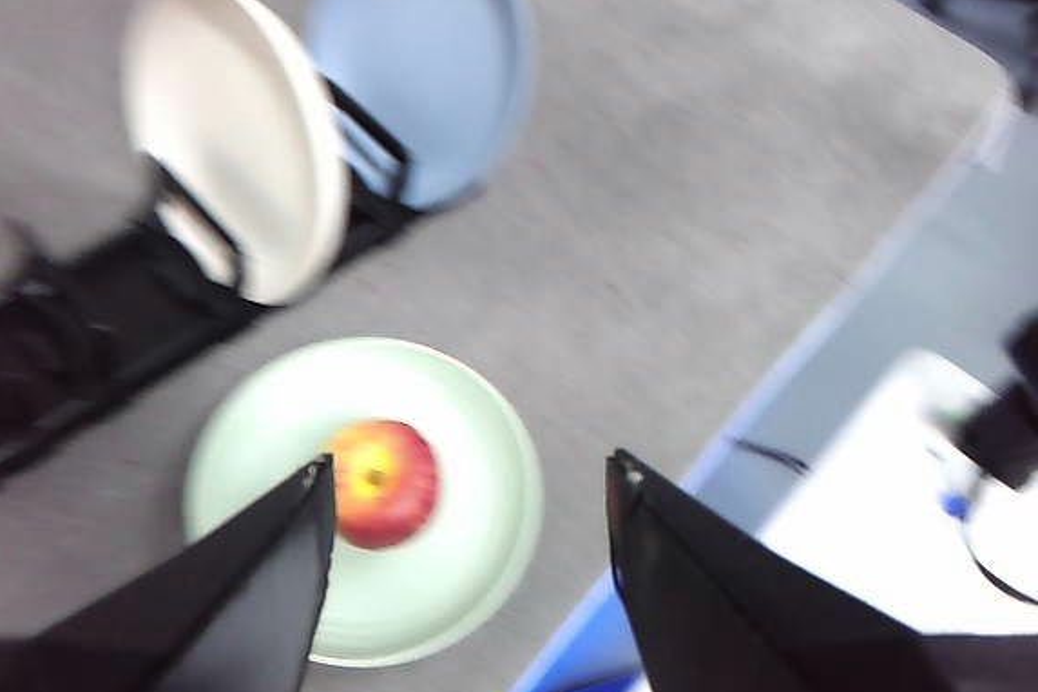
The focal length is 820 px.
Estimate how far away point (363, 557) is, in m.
0.480
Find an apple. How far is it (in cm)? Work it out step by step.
Location: (383, 462)
Edges: (375, 420), (394, 543)
Size in the image = √((394 − 375)² + (543 − 420)²) = 124 px
True size ≈ 6.8 cm
Depth = focal length × true size / size in the image = 820 × 6.8 / 124 = 45.0 cm
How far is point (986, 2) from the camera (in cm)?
227.5
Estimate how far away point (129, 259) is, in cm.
57.5
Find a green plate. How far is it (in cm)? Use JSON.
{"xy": [404, 602], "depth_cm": 46.8}
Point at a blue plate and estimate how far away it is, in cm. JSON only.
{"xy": [415, 24], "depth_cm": 59.7}
